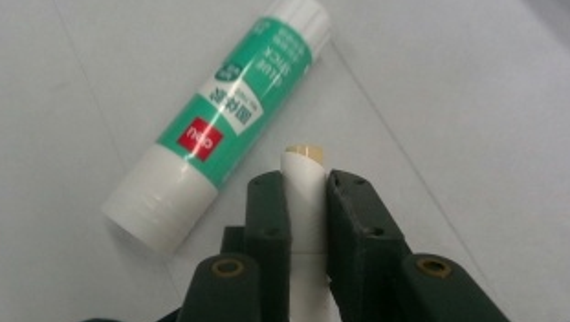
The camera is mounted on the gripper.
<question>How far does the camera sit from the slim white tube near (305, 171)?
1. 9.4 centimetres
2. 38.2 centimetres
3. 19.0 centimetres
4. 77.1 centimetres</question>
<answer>1. 9.4 centimetres</answer>
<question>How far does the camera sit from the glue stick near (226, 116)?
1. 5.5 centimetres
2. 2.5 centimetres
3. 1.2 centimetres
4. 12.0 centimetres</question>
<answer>4. 12.0 centimetres</answer>
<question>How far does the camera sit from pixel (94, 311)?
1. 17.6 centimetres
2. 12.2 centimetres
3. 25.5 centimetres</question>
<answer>2. 12.2 centimetres</answer>
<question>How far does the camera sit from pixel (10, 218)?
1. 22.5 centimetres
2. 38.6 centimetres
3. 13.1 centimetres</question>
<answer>3. 13.1 centimetres</answer>
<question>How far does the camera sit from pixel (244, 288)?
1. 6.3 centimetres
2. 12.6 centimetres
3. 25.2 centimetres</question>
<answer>1. 6.3 centimetres</answer>
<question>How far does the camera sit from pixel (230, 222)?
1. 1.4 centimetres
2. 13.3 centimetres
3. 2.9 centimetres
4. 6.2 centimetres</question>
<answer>2. 13.3 centimetres</answer>
